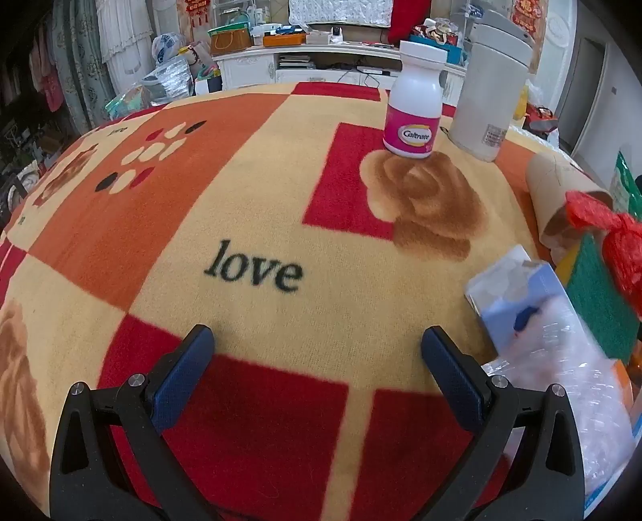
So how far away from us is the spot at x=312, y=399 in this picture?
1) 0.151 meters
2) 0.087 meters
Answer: 2) 0.087 meters
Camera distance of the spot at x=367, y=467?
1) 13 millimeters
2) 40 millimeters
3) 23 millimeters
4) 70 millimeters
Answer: 4) 70 millimeters
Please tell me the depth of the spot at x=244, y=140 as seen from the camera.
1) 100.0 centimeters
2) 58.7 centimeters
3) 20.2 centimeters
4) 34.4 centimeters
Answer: 3) 20.2 centimeters
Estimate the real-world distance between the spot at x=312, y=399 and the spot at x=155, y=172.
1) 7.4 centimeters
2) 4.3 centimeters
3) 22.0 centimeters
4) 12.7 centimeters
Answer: 3) 22.0 centimeters
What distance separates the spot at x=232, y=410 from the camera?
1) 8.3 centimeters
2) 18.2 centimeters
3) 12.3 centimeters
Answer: 1) 8.3 centimeters
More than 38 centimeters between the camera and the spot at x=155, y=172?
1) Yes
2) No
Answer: 2) No
